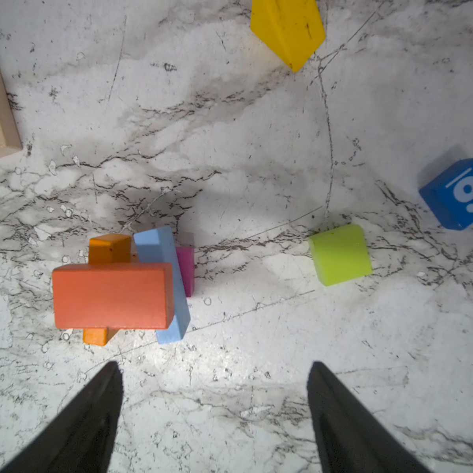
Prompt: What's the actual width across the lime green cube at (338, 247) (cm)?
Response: roughly 3.3 centimetres

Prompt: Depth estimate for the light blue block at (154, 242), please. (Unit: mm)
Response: roughly 145 millimetres

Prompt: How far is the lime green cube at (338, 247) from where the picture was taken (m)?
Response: roughly 0.166 metres

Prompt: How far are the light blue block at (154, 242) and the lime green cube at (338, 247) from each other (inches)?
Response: roughly 4.4 inches

